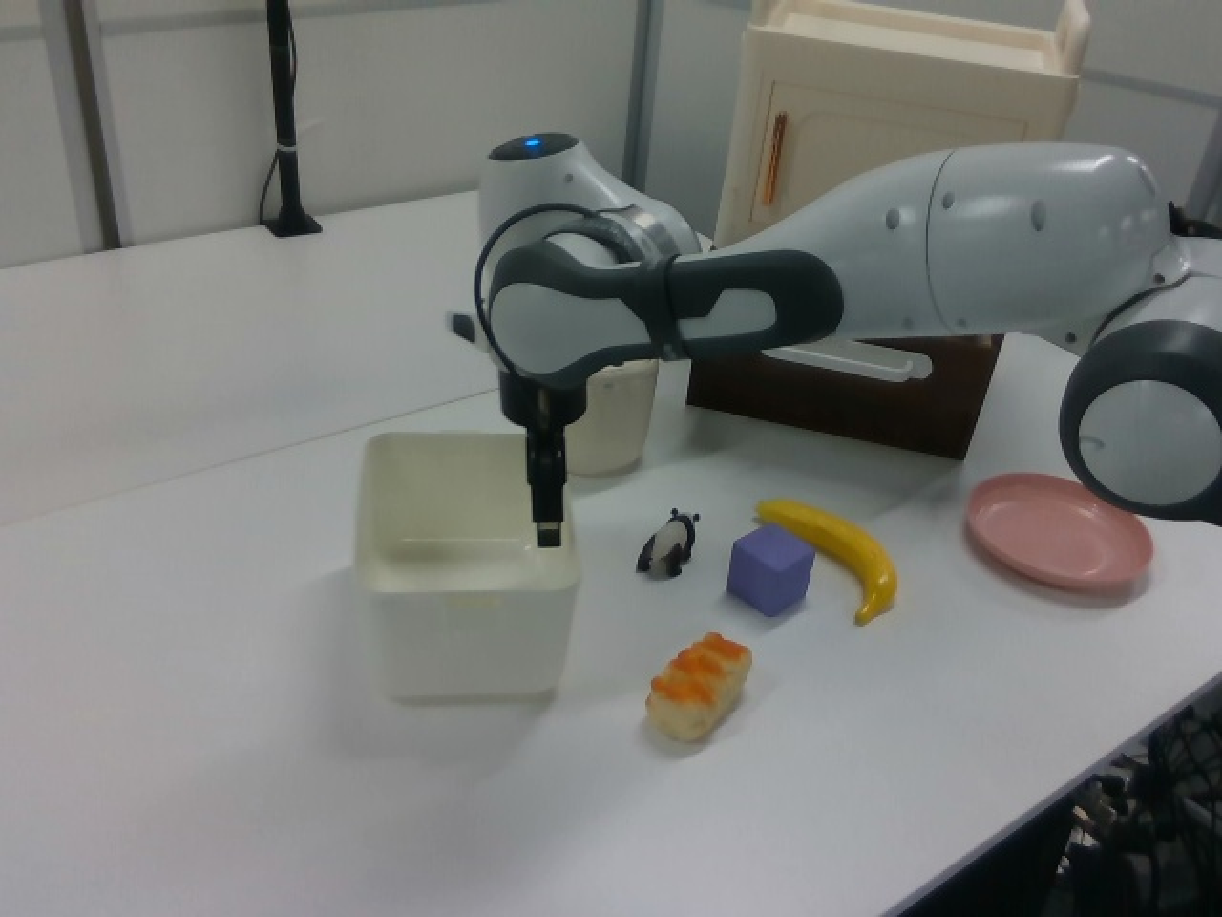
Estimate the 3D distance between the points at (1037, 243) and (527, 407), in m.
0.45
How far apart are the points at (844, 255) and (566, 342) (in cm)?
19.3
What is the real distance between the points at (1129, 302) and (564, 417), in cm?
45.9
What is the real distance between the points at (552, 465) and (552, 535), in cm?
8.1
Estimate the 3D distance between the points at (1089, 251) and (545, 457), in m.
0.47
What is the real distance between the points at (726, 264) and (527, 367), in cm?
16.8
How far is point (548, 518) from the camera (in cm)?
97.2
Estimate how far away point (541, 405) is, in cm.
95.2
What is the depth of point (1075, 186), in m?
0.61
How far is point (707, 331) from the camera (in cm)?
71.8
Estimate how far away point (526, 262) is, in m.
0.77
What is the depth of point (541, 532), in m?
1.00
